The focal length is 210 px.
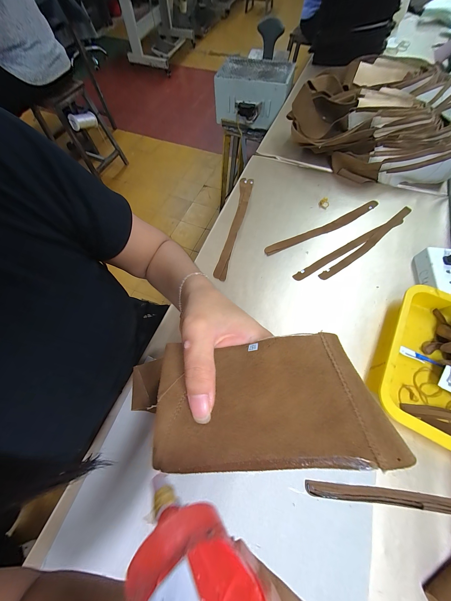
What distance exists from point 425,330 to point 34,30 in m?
1.997

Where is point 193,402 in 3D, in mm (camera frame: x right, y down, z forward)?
(-20, 64, 132)

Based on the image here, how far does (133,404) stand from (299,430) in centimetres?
29.5

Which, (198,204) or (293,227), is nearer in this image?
(293,227)

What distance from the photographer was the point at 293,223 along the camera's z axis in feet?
1.668

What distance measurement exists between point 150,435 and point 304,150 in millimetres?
786

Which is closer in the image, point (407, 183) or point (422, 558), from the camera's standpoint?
point (422, 558)

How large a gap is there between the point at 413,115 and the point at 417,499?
2.452 feet

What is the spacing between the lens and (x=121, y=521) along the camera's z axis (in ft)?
0.949

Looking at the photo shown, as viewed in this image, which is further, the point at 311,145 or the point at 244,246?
the point at 311,145

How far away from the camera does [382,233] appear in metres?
0.489

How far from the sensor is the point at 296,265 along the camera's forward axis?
0.460 m

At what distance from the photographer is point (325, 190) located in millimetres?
553

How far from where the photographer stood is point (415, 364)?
0.369m

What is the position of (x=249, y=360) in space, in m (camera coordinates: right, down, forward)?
(0.016, 0.039, 0.135)

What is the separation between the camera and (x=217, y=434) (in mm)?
127

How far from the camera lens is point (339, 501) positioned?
11.66 inches

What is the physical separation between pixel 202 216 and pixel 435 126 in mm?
1180

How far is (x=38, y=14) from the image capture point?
1.021 metres

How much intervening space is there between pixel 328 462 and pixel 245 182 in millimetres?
618

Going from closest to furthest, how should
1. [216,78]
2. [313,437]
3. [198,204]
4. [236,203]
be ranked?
[313,437] → [236,203] → [216,78] → [198,204]

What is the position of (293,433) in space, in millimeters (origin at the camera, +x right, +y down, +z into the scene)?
(39, 77, 120)

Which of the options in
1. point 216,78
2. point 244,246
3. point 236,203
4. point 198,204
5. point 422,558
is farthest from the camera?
point 198,204
